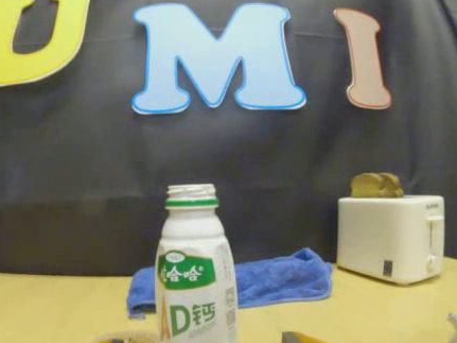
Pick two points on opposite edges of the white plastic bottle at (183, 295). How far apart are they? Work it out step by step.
True size ~ 6.0 cm
Opposite edges: (155, 295), (235, 295)
Apparent size = 235 - 155 = 80 px
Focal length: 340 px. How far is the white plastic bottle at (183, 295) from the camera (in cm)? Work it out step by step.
Distance from the camera = focal length * true size / apparent size = 340 * 6.0 / 80 = 25.5 cm
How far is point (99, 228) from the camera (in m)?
0.70
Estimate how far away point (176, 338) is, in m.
0.24
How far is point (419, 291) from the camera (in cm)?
47.5
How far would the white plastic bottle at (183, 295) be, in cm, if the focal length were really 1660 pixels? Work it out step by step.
Distance from the camera = focal length * true size / apparent size = 1660 * 6.0 / 80 = 124.5 cm
